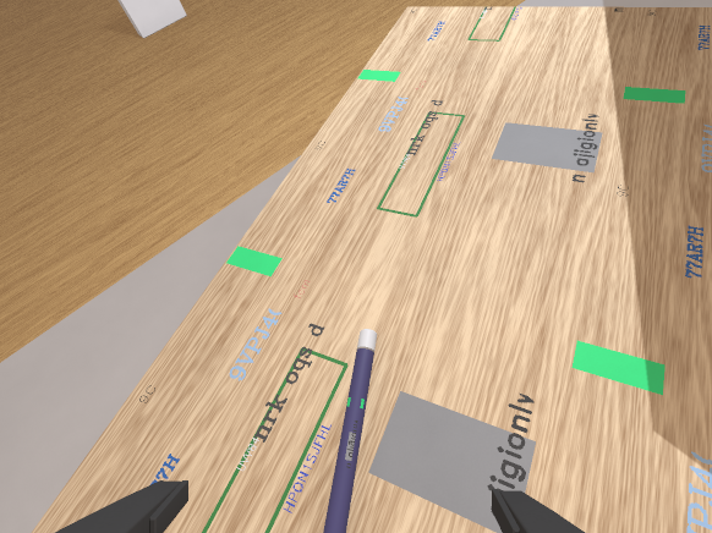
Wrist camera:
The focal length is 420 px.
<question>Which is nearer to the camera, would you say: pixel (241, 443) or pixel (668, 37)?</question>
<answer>Pixel (241, 443).</answer>
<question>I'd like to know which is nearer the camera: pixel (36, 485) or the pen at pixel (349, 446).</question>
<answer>The pen at pixel (349, 446).</answer>
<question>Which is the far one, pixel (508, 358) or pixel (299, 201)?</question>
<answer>Pixel (299, 201).</answer>
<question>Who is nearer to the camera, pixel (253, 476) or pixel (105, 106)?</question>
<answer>Pixel (253, 476).</answer>
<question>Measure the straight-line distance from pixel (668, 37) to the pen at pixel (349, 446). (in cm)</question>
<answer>40.4 cm.</answer>
